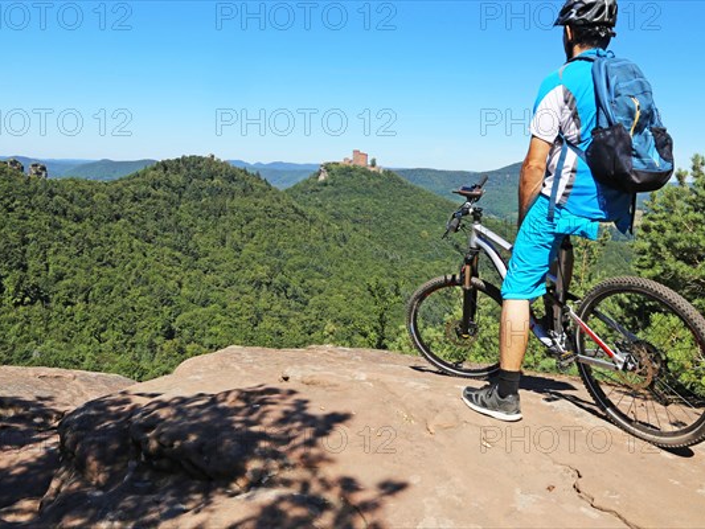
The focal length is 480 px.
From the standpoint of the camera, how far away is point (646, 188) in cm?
225

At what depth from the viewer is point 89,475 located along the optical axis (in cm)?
276

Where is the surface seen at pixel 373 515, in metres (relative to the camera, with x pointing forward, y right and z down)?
(1.96, 0.09, 1.03)

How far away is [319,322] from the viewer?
168ft

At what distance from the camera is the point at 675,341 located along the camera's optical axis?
2813 millimetres

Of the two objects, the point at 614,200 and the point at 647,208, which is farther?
the point at 647,208

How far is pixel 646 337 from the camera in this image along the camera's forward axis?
3.11 meters

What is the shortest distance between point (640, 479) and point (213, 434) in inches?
84.5

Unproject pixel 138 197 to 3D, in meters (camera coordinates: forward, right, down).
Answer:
(78.89, -35.78, -11.12)

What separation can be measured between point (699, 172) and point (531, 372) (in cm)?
618

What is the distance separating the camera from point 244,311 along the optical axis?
5350 cm

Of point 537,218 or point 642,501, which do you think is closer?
point 642,501

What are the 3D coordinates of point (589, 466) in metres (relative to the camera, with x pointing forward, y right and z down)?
(2.38, 1.18, 1.00)

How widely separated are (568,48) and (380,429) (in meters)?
2.28

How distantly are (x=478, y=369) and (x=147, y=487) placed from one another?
7.64 ft

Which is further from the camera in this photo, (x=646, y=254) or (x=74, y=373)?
(x=646, y=254)

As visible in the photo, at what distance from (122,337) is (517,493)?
50.6 m

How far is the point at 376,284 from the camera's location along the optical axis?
967 inches

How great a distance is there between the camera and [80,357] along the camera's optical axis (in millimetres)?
38498

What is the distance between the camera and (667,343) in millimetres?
2838

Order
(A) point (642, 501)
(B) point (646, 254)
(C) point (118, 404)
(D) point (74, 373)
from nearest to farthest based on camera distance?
1. (A) point (642, 501)
2. (C) point (118, 404)
3. (D) point (74, 373)
4. (B) point (646, 254)

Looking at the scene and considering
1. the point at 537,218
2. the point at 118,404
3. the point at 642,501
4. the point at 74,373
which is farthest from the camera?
the point at 74,373

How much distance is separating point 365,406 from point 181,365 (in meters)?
2.10
